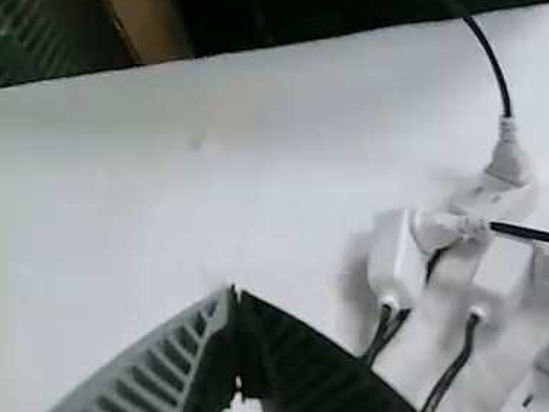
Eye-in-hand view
(1) Compute the depth of the spot at pixel (367,233) in camera coordinates.
[1] 35.8 centimeters [2] 92.4 centimeters [3] 57.5 centimeters
Solution: 1
(2) Which is nearer to us in this shot, the spot at pixel (109,108) or the spot at pixel (388,156)?
[1] the spot at pixel (388,156) [2] the spot at pixel (109,108)
Solution: 1
(3) Which one's further back, the spot at pixel (163,408) or the spot at pixel (146,185)?
[1] the spot at pixel (146,185) [2] the spot at pixel (163,408)
Solution: 1
(4) What's the depth to the spot at pixel (117,389)?
[1] 2.7 centimeters [2] 1.4 centimeters [3] 5.2 centimeters [4] 10.2 centimeters
Solution: 4
(5) Where along the depth axis is the spot at pixel (220,80), counting from the camera?
[1] 77.6 centimeters [2] 29.6 centimeters [3] 47.9 centimeters
Solution: 3
